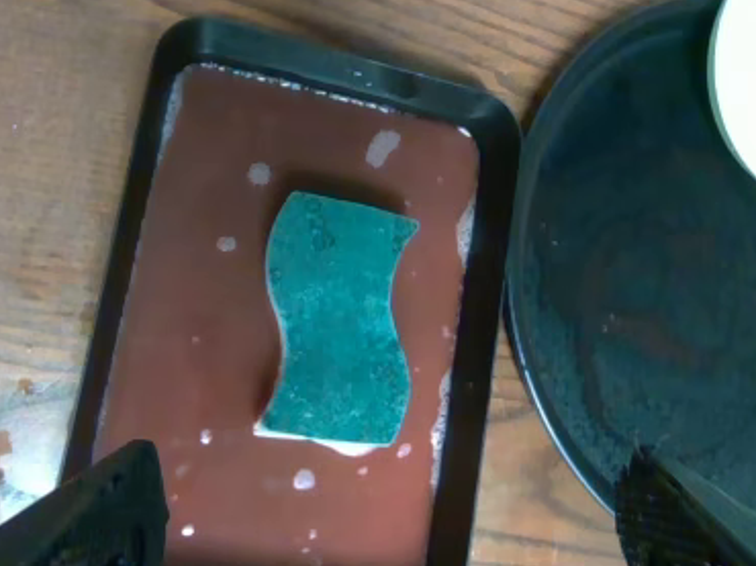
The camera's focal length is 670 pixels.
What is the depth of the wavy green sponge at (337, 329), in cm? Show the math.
True span ~ 11.7 cm
Edges: (332, 445), (344, 200)
Span in the image = sqrt((344 - 332)**2 + (445 - 200)**2) = 245 px
Distance = focal length * true span / span in the image = 670 * 11.7 / 245 = 32.0 cm
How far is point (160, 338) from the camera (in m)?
0.322
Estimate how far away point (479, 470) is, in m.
0.353
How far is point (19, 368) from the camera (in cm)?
30.6
